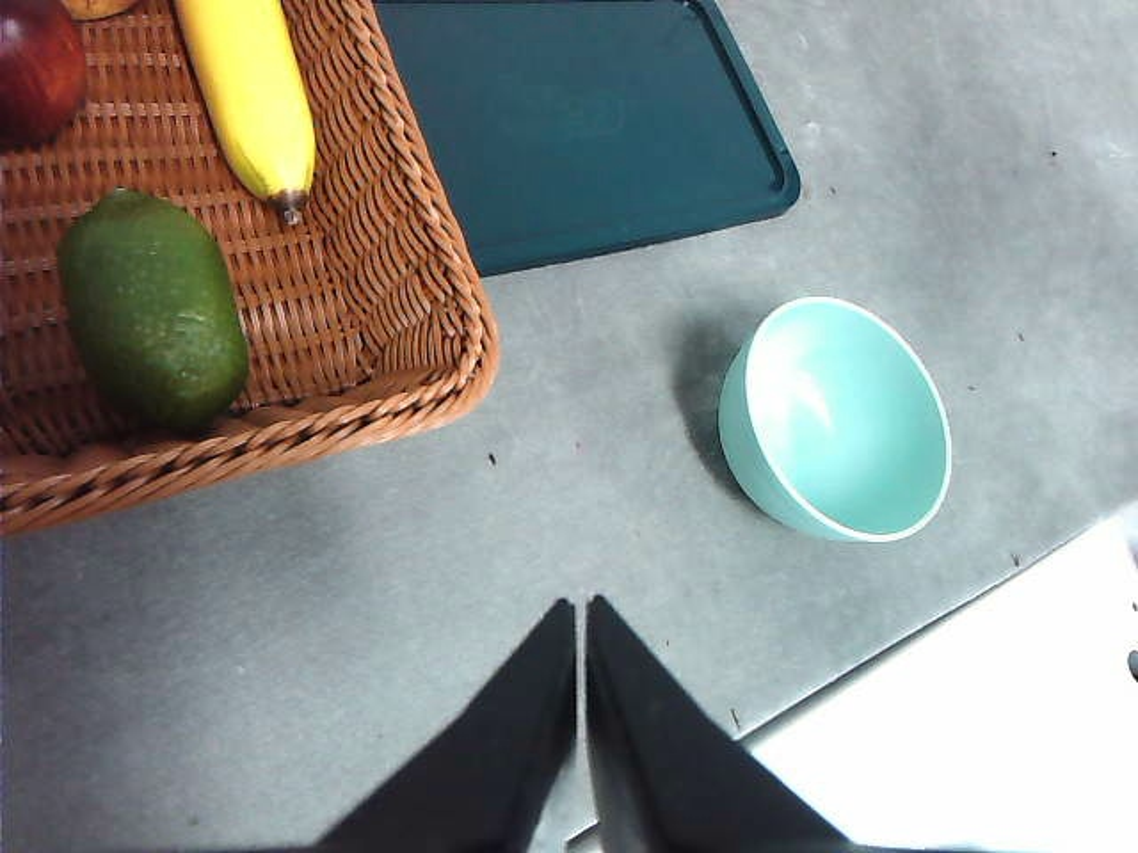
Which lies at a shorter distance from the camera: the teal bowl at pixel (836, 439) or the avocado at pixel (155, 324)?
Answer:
The avocado.
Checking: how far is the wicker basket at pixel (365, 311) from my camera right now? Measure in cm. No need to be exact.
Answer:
34 cm.
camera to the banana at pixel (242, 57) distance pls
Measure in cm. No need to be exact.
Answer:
31 cm.
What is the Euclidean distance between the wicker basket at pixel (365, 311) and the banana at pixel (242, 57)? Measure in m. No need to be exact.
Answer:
0.10 m.
